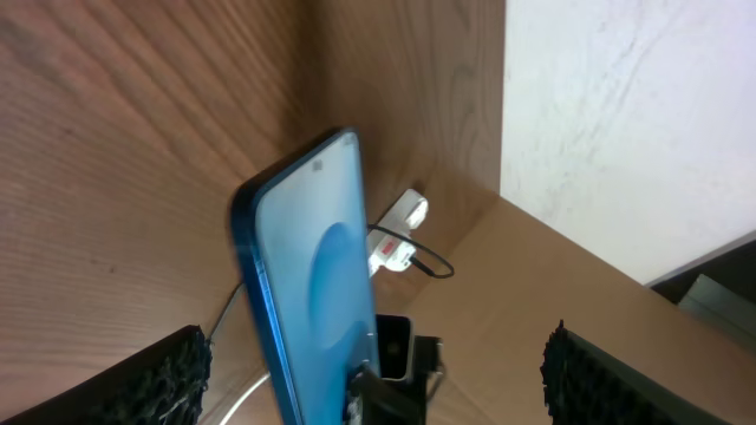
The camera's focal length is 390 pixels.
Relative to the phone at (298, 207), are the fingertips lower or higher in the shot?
lower
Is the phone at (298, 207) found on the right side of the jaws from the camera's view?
no
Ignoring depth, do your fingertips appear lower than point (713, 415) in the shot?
no
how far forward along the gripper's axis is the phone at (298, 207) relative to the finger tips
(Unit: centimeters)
3.6cm
